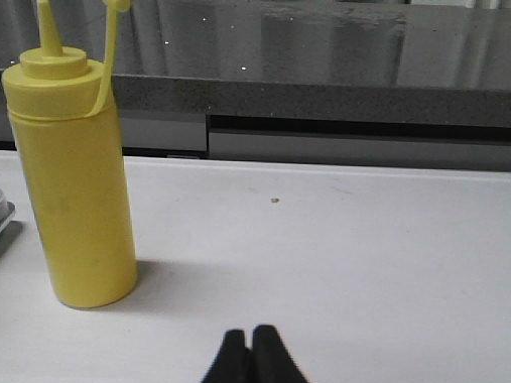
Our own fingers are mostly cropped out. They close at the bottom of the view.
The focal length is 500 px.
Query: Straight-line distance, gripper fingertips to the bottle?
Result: 22.1cm
